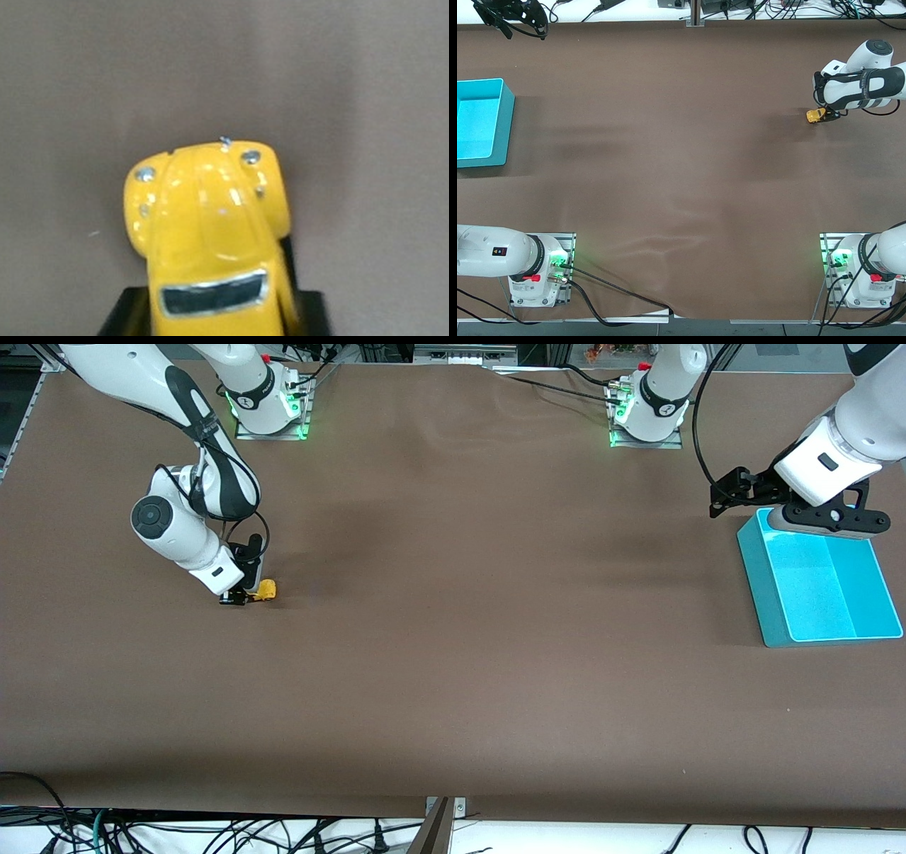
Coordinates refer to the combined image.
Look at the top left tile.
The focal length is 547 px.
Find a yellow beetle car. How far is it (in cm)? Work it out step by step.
Pixel: (214, 288)
Opposite edges: (151, 315), (291, 288)
Size in pixels = √((291 - 151)² + (315 - 288)²) = 143 px
Actual size ≈ 3.9 cm
Depth = focal length · actual size / size in pixels = 547 · 3.9 / 143 = 14.9 cm
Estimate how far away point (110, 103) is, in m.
0.172
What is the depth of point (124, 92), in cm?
17.1
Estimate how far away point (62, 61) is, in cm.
17.0
